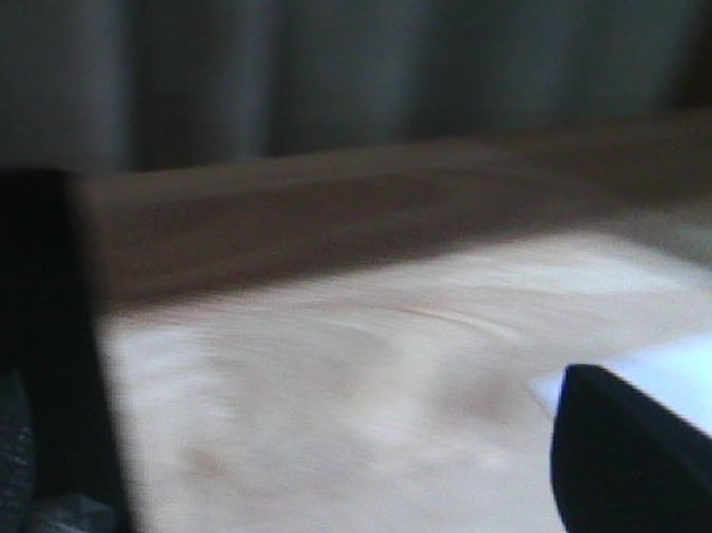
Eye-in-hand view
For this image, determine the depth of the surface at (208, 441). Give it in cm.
27 cm
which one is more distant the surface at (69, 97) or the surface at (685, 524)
the surface at (69, 97)
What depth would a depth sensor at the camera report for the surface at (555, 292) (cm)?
37 cm
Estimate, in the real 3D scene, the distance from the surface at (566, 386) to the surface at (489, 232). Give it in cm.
28 cm
